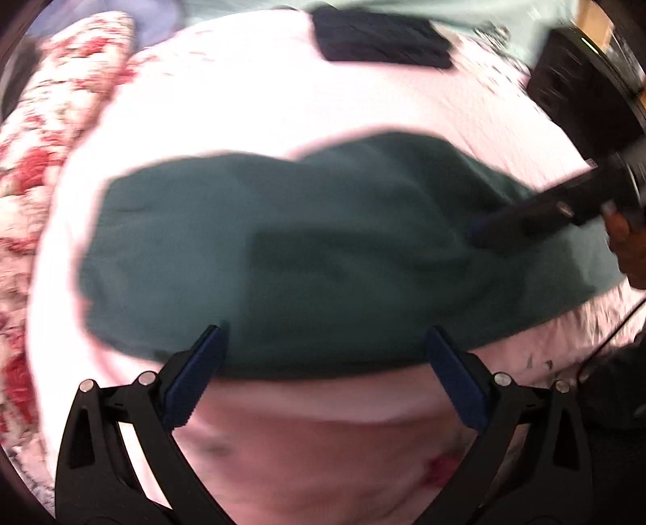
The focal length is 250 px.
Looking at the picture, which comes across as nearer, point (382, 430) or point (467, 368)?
point (467, 368)

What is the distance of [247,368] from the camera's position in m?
0.107

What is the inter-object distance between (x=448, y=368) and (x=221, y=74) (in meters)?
0.379

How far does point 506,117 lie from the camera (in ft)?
0.814

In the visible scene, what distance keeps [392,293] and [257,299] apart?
0.067 m

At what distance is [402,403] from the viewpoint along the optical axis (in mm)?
107

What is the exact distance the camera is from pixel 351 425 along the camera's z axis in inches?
4.03

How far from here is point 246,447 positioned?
0.095 m

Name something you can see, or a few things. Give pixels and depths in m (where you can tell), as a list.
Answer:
- floral pillow (49, 133)
- folded dark navy garment (380, 40)
- pink bedsheet (283, 101): 0.214 m

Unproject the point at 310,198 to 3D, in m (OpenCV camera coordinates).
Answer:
(-0.007, -0.034, 0.137)

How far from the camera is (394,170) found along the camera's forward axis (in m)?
0.149

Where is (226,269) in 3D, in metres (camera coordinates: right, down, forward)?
(-0.048, 0.006, 0.119)

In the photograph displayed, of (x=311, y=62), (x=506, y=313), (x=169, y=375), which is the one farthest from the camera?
(x=311, y=62)

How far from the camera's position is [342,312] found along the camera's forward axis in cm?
11.7

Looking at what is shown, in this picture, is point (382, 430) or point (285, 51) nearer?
point (382, 430)

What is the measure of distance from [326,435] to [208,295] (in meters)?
0.091

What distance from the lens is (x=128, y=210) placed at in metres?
0.136

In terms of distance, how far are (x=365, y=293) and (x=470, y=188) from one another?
11.0 centimetres
